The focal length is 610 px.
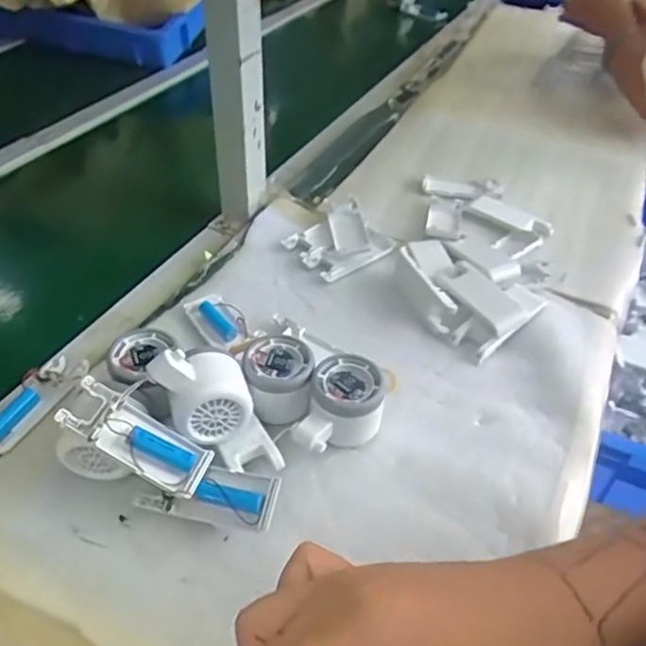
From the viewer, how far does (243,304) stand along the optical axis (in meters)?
0.609

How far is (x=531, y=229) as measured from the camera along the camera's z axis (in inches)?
28.76

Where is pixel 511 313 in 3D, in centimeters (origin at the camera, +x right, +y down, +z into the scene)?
(17.8, -0.9, 57.9)

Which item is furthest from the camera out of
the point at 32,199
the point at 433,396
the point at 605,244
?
the point at 32,199

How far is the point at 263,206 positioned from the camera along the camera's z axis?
734 millimetres

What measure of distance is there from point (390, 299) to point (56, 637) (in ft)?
1.301

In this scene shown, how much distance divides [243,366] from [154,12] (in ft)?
2.865

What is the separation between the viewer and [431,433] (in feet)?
1.660

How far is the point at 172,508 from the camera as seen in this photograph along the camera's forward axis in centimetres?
43.5

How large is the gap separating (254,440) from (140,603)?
0.432 feet

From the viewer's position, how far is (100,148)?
108.1 cm

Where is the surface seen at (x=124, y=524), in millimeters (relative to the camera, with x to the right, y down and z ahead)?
(-141, 143, 437)

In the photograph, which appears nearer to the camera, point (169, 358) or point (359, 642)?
point (359, 642)

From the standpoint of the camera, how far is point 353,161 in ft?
3.569

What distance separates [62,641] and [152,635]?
0.055 m

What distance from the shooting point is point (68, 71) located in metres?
1.115

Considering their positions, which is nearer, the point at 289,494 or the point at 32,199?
the point at 289,494

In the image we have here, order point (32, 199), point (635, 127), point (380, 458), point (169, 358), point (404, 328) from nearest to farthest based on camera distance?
1. point (169, 358)
2. point (380, 458)
3. point (404, 328)
4. point (635, 127)
5. point (32, 199)

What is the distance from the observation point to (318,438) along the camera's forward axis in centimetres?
46.4

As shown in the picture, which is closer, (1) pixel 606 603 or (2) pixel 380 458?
(1) pixel 606 603

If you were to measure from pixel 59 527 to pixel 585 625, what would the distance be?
35.3cm

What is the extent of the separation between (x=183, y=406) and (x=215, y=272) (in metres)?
0.232

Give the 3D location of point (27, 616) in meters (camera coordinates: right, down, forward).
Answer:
(-0.187, 0.186, 0.390)
